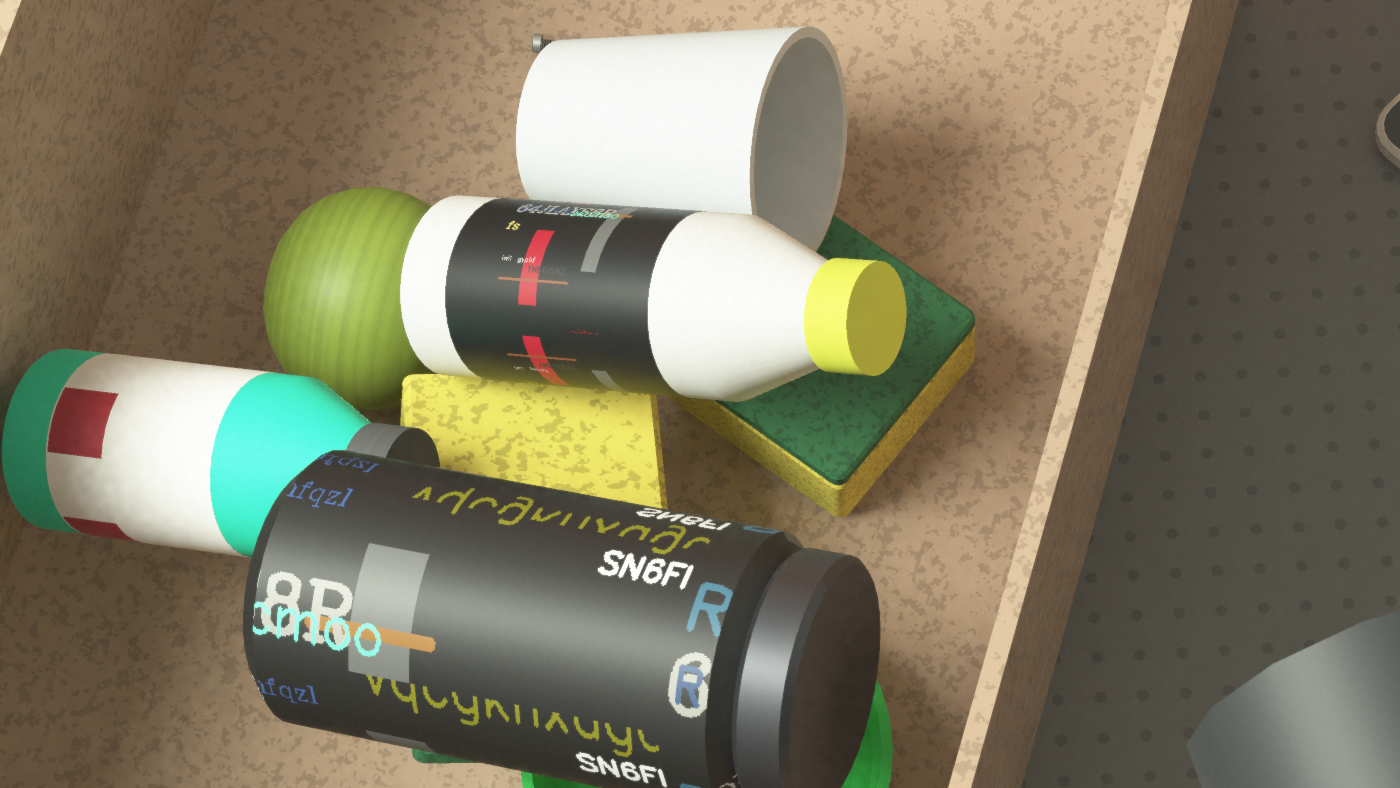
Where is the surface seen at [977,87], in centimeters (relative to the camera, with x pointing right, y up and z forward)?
(8.2, 9.0, 143.9)

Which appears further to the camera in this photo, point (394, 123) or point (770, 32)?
point (394, 123)

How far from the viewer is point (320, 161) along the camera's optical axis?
56.68 inches

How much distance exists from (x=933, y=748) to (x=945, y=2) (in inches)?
9.17

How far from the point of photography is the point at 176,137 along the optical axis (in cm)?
144.5

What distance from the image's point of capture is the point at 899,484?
4.567ft

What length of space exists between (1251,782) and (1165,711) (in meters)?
0.622

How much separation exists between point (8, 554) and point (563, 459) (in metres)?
0.173

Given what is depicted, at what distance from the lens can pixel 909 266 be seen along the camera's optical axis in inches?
55.82

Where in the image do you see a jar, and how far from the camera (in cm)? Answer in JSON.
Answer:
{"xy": [558, 630], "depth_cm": 119.2}

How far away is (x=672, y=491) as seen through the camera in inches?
54.89

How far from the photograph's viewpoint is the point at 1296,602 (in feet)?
4.514

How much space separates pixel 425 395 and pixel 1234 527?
234mm

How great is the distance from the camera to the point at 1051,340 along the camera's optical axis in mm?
1407

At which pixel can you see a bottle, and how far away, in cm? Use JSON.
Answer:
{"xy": [638, 299], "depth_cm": 128.1}

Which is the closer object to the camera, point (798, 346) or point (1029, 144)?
point (798, 346)

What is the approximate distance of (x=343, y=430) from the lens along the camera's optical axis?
1.300 m

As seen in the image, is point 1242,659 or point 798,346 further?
point 1242,659

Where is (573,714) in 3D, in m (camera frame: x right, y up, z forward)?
(-0.031, -0.078, 1.193)
